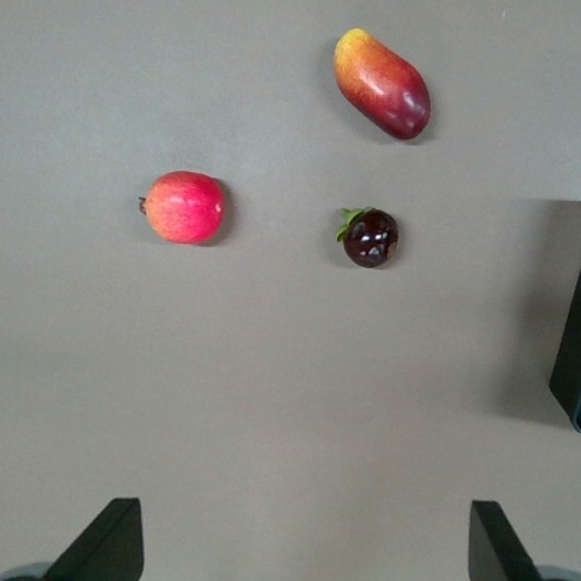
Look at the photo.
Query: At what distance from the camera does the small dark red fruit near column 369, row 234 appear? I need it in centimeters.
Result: 56.7 centimeters.
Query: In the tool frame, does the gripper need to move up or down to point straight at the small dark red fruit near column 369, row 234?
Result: For pointing at the small dark red fruit near column 369, row 234, the required vertical shift in the gripper's own frame is up.
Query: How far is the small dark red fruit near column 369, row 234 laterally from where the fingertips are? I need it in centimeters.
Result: Roughly 3.9 centimeters right for the small dark red fruit near column 369, row 234.
